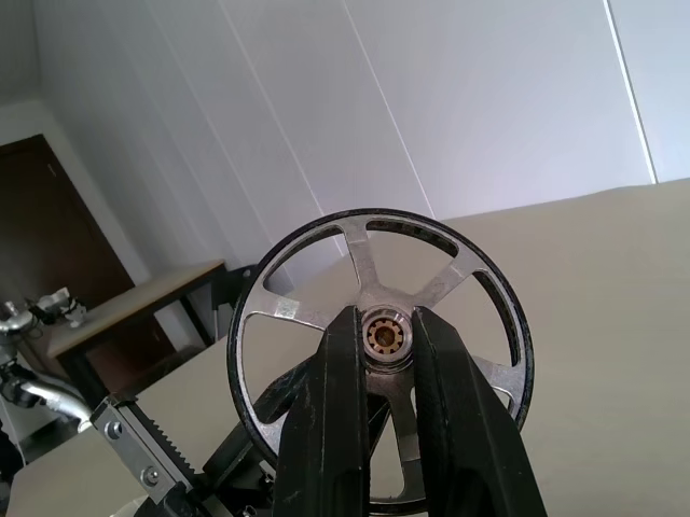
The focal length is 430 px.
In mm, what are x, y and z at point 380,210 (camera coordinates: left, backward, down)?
(-10, -112, -12)

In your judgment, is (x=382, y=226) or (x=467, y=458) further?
(x=382, y=226)

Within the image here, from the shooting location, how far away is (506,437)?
6.6 cm

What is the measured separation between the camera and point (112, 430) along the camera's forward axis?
0.443ft

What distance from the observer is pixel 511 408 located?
100 mm

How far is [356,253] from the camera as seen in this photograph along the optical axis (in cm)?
10.9

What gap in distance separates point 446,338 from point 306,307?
4.2 centimetres

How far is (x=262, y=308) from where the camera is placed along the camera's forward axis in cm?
10.6

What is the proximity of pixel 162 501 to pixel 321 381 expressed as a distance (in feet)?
0.35

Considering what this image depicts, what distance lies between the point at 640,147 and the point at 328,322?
69.9 cm

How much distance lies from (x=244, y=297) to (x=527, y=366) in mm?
71

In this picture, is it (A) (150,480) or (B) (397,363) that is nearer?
(B) (397,363)

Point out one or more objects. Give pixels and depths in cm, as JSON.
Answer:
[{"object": "rotor", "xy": [380, 345], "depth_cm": 9.7}]

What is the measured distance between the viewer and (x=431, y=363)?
0.08 metres

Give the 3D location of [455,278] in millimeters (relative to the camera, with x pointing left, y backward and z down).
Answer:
(-30, -109, 6)

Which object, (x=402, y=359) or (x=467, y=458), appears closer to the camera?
(x=467, y=458)

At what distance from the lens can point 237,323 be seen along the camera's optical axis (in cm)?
10.2

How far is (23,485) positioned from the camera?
2.025 feet
